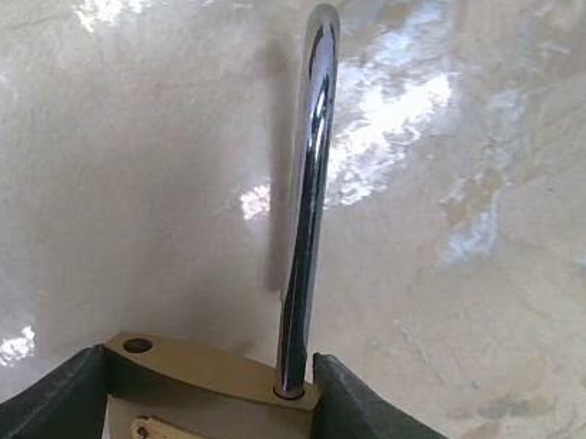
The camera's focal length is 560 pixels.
As seen in the photo, which lies farther from the camera: point x=545, y=346 or point x=280, y=256? In this photo, of point x=545, y=346 and point x=280, y=256, the more distant one is point x=545, y=346.
Where along the depth axis is point x=100, y=56, counting from the camera in centimetres? Round it. Point x=100, y=56 is at a depth of 14 centimeters.
Measure the straight-line distance from point x=280, y=256 to point x=280, y=346. Give it in centimetres. Round it. The estimated distance from point x=280, y=346 to point x=280, y=256 is 5 centimeters.
Am I right that point x=280, y=346 is closer to the camera than point x=475, y=240, or not? Reply YES or NO. YES
Depth reading at point x=43, y=122 in centimetres? Round it. In this image, the depth of point x=43, y=122 is roughly 14 centimeters.
the depth at point x=176, y=255 in centimetres? Round it. As far as I can tell, point x=176, y=255 is 16 centimeters from the camera.
